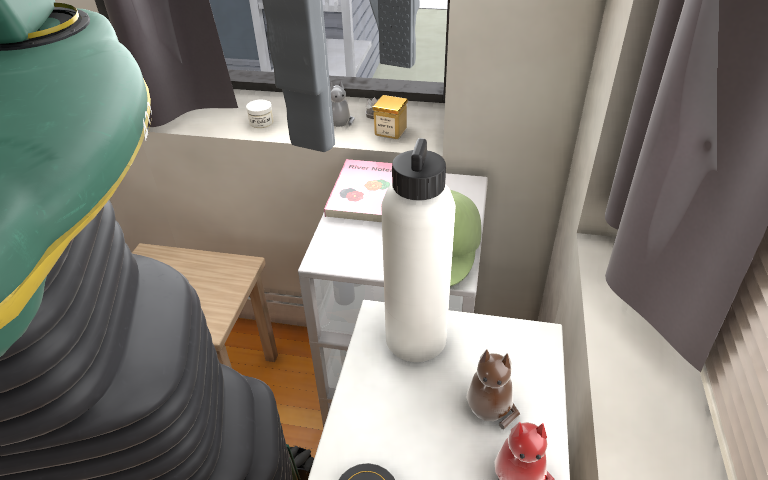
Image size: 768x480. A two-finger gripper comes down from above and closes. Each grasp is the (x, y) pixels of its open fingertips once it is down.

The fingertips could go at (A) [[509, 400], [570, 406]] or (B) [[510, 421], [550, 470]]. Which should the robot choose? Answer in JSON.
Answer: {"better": "B", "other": "misses"}

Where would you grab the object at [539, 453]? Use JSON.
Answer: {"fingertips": [[499, 436], [556, 455]]}

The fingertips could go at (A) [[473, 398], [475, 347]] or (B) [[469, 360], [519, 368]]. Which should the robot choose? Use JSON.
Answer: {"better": "B", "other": "slips"}

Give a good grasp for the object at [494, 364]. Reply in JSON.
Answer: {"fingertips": [[468, 368], [519, 378]]}

